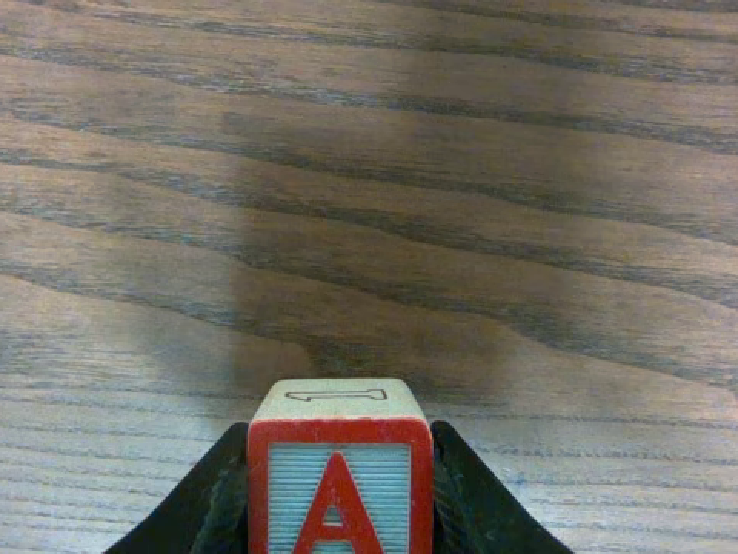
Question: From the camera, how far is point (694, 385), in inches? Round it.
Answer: 4 in

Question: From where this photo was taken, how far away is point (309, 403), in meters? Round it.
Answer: 0.09 m

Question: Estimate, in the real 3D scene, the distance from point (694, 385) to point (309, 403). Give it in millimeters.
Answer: 84 mm

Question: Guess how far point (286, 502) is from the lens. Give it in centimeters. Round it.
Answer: 8 cm

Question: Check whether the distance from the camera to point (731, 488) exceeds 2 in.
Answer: yes

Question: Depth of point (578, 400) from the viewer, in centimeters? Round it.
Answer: 11 cm

